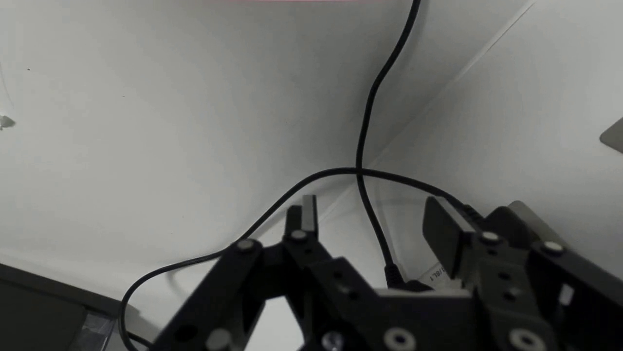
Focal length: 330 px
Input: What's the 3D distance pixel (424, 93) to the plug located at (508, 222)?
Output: I'd say 0.193 meters.
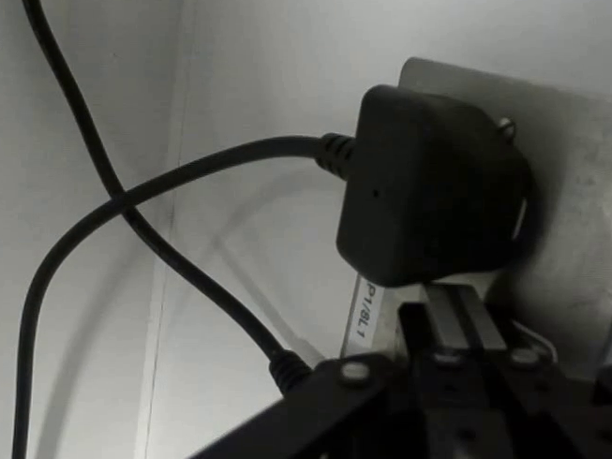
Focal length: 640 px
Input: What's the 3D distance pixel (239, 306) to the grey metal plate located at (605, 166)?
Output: I'd say 0.151 meters.
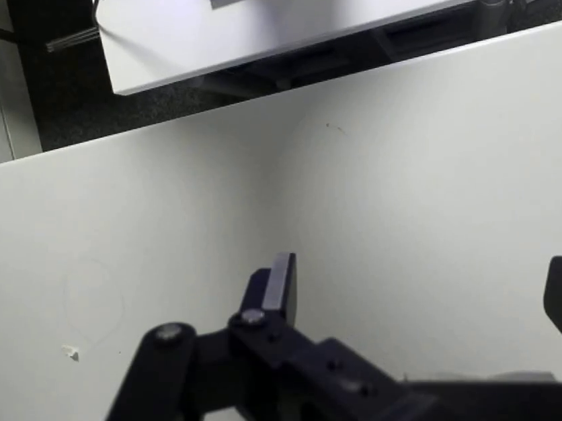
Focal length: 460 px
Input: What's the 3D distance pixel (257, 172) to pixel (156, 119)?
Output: I'd say 1.160 meters.
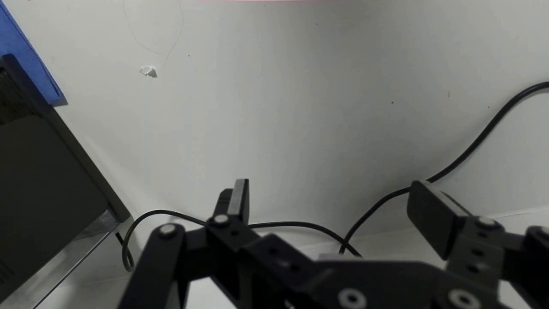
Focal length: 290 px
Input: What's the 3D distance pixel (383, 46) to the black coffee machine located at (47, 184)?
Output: I'd say 0.499 meters.
